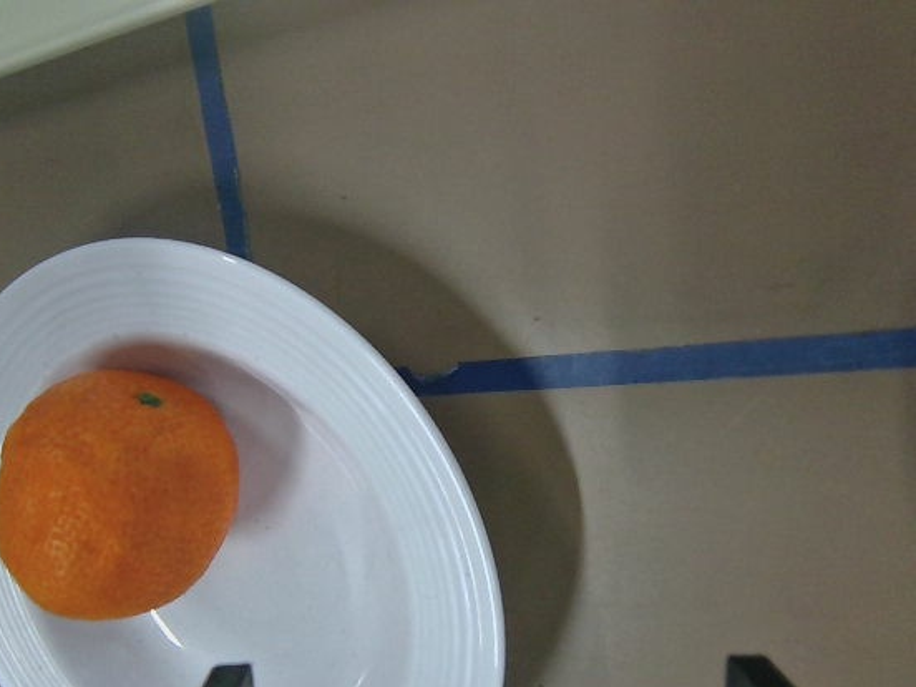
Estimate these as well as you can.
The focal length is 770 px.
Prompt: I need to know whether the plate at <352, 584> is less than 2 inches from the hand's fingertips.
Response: Nope

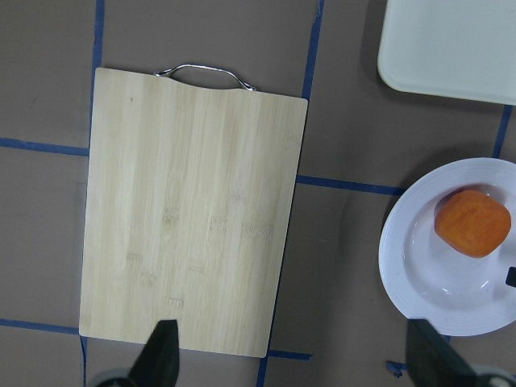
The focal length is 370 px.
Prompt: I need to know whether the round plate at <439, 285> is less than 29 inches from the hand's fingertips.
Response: Yep

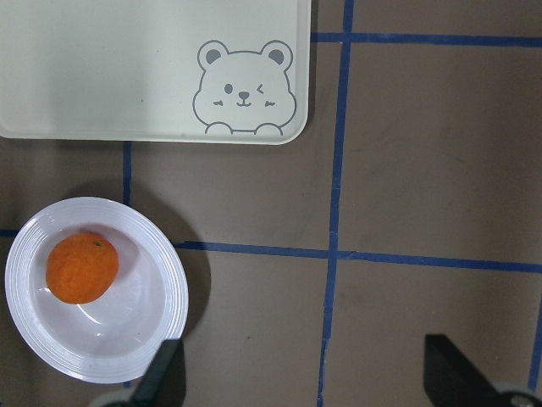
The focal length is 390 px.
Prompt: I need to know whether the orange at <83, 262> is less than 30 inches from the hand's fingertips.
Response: Yep

